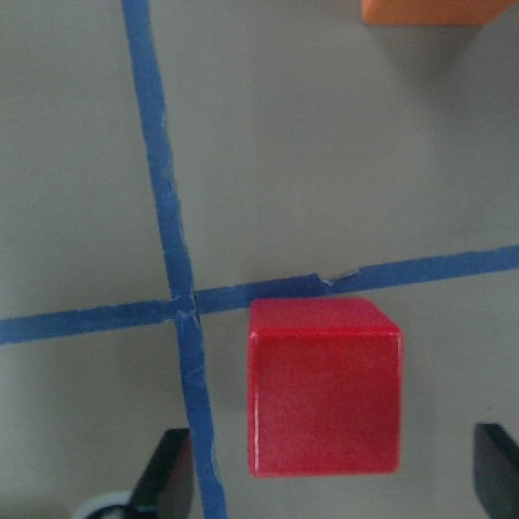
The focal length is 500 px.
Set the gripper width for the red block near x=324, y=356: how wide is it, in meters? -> 0.047 m.
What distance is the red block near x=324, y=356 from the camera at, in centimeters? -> 15.3 cm.
